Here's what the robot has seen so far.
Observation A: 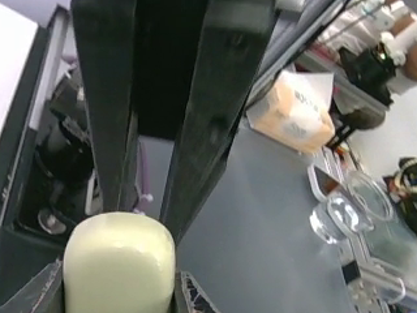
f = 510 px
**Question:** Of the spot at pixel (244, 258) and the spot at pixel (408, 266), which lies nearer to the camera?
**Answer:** Between the spot at pixel (244, 258) and the spot at pixel (408, 266), the one that comes first in depth is the spot at pixel (244, 258).

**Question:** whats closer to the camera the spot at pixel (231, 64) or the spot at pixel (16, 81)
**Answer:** Looking at the spot at pixel (231, 64) and the spot at pixel (16, 81), the camera sits closer to the spot at pixel (231, 64).

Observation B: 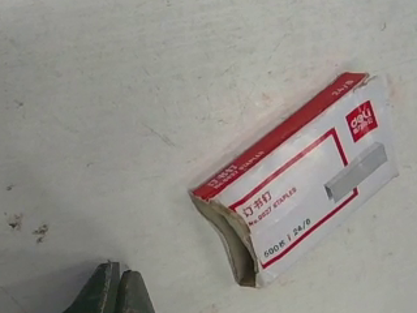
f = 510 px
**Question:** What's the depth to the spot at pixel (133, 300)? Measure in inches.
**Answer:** The estimated depth of the spot at pixel (133, 300) from the camera is 4.3 inches.

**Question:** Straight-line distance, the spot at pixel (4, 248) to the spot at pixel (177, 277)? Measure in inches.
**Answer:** The estimated distance from the spot at pixel (177, 277) to the spot at pixel (4, 248) is 2.2 inches.

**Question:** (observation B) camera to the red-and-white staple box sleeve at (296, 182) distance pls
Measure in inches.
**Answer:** The camera is separated from the red-and-white staple box sleeve at (296, 182) by 6.4 inches.

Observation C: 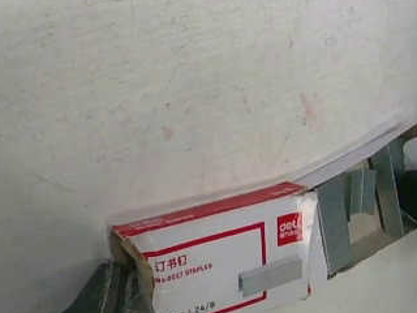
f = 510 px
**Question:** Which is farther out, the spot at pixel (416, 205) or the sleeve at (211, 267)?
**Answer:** Of the pair the spot at pixel (416, 205) and the sleeve at (211, 267), the one farther out is the spot at pixel (416, 205).

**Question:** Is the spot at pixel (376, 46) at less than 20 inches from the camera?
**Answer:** yes

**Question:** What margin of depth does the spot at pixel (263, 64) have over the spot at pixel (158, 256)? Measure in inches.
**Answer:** Subtracting the depth of the spot at pixel (158, 256) from that of the spot at pixel (263, 64) gives 1.0 inches.

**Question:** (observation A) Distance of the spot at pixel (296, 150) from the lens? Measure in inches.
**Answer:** From where the picture was taken, the spot at pixel (296, 150) is about 37.0 inches away.

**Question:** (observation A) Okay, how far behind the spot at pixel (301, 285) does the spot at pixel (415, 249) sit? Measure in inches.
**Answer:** Relative to the spot at pixel (301, 285), the spot at pixel (415, 249) is further back by 72.2 inches.

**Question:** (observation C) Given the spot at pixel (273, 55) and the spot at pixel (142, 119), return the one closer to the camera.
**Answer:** Between the spot at pixel (273, 55) and the spot at pixel (142, 119), the one closer to the camera is the spot at pixel (142, 119).

